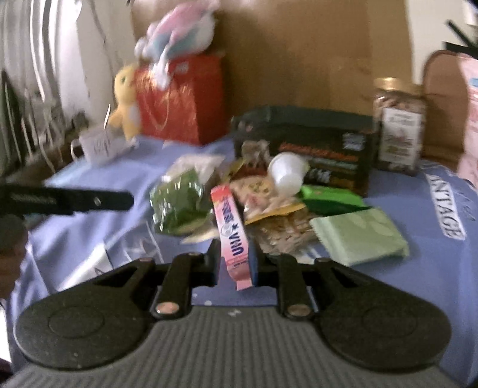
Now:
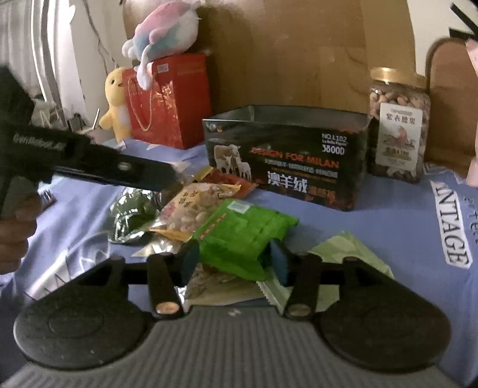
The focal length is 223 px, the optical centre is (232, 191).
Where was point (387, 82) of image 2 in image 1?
[389, 90]
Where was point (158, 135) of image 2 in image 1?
[173, 132]
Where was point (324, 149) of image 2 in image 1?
[345, 147]
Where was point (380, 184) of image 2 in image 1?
[385, 176]
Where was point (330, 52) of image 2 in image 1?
[338, 60]
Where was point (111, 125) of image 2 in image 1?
[120, 123]
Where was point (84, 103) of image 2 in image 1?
[89, 101]
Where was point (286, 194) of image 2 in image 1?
[311, 183]
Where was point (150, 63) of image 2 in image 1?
[168, 63]
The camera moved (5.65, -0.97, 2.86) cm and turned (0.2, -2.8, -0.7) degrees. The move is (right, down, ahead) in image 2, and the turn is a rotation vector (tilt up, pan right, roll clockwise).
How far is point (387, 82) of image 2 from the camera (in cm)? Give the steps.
Match in image 1: (389, 90)
Lens distortion: too large to triangulate
Estimated depth ≈ 22.3 cm
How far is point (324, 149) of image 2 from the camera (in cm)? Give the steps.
Match in image 1: (345, 147)
Lens distortion: too large to triangulate
Estimated depth ≈ 19.8 cm
